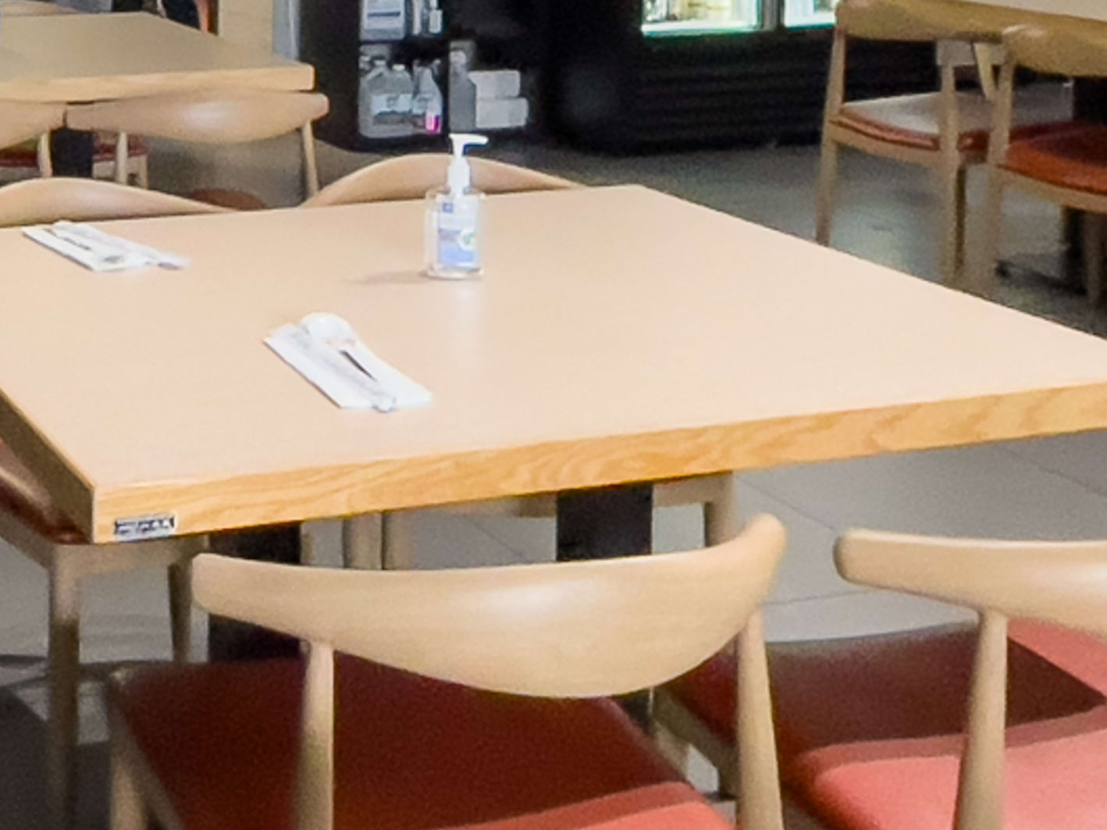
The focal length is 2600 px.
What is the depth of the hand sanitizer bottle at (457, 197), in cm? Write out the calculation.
Endpoints: (453, 135), (452, 278)
Real size ≈ 17.1 cm
Apparent size = √((453 - 452)² + (278 - 135)²) = 143 px
Depth = focal length · real size / apparent size = 2600 · 17.1 / 143 = 310.9 cm
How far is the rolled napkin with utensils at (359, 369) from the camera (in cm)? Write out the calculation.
Endpoints: (266, 336), (431, 400)
Real size ≈ 17.7 cm
Apparent size = √((431 - 266)² + (400 - 336)²) = 177 px
Depth = focal length · real size / apparent size = 2600 · 17.7 / 177 = 260.0 cm
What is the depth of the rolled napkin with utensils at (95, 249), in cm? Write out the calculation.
Endpoints: (25, 229), (185, 265)
Real size ≈ 20.5 cm
Apparent size = √((185 - 25)² + (265 - 229)²) = 164 px
Depth = focal length · real size / apparent size = 2600 · 20.5 / 164 = 325.0 cm
